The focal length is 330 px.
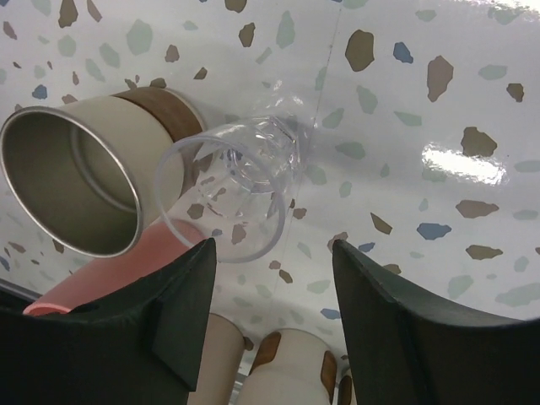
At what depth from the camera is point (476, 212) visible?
188mm

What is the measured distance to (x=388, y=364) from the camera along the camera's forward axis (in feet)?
0.252

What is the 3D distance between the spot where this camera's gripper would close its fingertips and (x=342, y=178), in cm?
7.5

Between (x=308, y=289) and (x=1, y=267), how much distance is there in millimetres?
351

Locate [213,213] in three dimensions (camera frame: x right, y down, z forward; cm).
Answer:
(-4.7, 0.5, 24.3)

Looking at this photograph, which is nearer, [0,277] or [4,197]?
[4,197]

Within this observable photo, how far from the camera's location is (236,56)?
18.4cm

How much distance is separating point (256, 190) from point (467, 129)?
12.7 cm

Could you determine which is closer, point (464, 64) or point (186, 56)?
point (464, 64)

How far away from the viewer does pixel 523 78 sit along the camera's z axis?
152 millimetres

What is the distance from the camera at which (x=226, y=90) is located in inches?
7.70

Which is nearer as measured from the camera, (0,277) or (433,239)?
(433,239)

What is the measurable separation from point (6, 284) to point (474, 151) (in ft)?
1.590

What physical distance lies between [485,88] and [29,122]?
0.216 m

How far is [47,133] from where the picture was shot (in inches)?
6.67

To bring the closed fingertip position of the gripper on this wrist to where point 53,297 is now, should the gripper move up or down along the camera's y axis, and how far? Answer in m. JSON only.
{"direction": "down", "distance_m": 0.029}

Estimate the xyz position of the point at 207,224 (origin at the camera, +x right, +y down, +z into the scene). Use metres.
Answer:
(-0.052, 0.012, 0.250)

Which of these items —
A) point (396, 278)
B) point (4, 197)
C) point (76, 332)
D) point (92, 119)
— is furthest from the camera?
point (4, 197)

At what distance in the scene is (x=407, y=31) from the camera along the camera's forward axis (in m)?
0.157

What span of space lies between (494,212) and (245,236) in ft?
0.520

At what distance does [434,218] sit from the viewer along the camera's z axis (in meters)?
0.197

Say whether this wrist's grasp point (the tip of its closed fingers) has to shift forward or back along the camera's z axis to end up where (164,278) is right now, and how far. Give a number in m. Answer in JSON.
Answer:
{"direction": "back", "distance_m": 0.052}

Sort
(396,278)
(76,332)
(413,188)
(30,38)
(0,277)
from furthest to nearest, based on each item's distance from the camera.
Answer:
(0,277) → (30,38) → (413,188) → (396,278) → (76,332)

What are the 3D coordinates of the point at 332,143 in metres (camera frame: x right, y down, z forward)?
(0.033, -0.037, 0.193)

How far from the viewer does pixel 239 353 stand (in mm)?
293

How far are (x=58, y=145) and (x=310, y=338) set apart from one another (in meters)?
0.223

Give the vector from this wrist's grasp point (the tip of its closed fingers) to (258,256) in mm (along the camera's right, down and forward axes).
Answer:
(-12, 17, 93)
